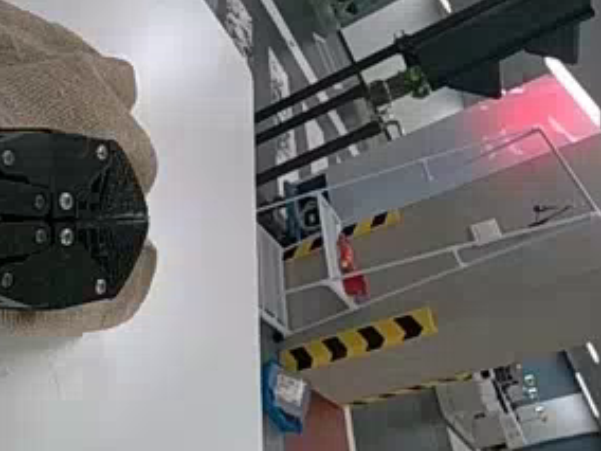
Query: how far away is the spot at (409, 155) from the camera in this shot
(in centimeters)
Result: 267.0
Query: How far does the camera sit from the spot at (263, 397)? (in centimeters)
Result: 204.7
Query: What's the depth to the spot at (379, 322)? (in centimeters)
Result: 218.7
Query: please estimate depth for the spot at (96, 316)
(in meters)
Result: 0.301
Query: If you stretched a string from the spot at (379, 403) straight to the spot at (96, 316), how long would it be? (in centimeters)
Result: 376.6
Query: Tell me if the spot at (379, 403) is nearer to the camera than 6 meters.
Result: Yes.
